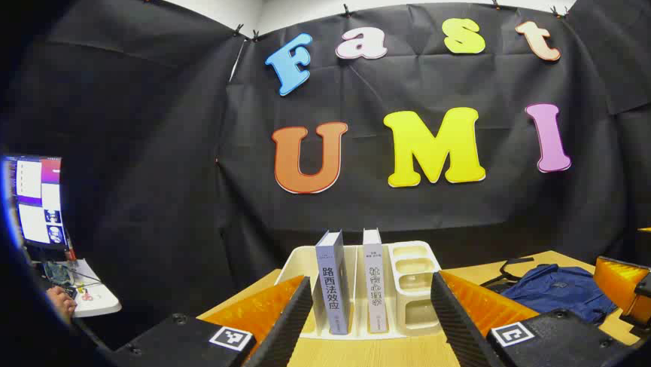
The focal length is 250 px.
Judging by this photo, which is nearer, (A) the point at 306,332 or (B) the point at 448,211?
(A) the point at 306,332

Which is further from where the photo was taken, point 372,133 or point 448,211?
point 372,133

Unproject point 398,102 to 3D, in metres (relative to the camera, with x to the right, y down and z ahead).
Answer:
(0.253, -0.329, 0.778)

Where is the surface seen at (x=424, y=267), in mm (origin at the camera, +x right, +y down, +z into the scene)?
(208, 213, 459)

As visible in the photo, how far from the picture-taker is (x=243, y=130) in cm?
94.5

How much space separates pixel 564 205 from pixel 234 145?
4.316 ft

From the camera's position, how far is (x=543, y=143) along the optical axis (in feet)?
1.796

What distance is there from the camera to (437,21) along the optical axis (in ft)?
2.409

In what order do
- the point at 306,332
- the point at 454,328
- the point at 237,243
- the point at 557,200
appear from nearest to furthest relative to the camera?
the point at 454,328
the point at 306,332
the point at 557,200
the point at 237,243

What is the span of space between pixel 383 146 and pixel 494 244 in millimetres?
556

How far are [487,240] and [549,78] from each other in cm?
76.6

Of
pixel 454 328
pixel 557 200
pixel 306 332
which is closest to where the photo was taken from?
pixel 454 328

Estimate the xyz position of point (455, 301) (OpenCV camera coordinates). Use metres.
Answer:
(0.063, 0.070, 0.095)

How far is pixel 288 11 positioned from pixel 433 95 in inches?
42.84

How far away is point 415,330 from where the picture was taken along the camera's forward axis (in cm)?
34.9

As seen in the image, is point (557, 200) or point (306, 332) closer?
point (306, 332)

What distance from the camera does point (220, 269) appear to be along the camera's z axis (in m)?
0.847

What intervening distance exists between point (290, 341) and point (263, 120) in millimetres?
958

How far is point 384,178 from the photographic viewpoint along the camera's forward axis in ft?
2.532

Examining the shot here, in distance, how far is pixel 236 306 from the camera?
4.13 inches

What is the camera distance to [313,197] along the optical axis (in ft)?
2.765

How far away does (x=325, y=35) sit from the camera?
0.922 meters

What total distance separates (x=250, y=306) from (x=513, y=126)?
0.900 m
